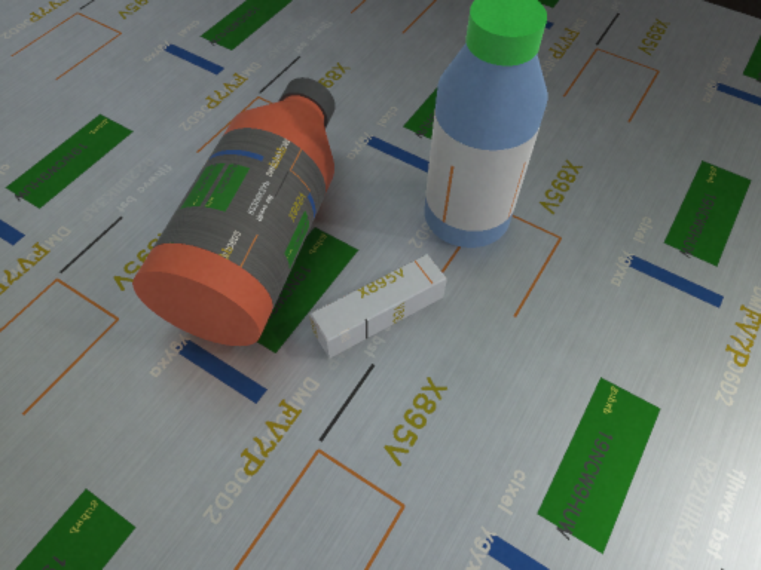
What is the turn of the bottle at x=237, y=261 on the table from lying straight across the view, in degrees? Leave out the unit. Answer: 73
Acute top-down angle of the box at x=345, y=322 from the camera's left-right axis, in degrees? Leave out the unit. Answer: 31
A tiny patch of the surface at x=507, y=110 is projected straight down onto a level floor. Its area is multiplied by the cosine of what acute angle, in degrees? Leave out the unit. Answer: 65
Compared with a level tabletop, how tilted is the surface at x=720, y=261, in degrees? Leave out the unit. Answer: 0
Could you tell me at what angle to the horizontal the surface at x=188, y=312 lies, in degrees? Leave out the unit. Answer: 90
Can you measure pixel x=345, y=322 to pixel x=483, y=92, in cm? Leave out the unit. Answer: 11.8
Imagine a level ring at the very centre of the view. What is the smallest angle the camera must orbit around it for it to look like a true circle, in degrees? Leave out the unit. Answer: 32
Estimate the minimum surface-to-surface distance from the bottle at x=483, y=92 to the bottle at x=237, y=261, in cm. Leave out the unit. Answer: 4.9
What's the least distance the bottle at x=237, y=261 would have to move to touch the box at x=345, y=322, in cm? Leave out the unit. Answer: 1.7
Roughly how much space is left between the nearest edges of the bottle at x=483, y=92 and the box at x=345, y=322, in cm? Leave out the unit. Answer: 2.4
